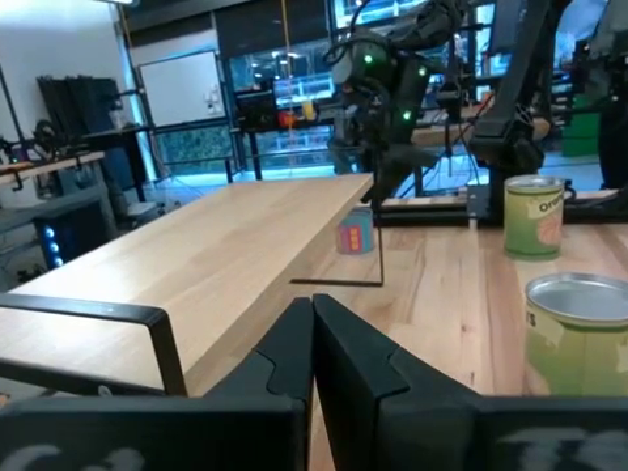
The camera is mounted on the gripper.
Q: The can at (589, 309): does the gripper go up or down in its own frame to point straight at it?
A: down
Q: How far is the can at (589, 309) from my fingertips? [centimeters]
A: 25.5
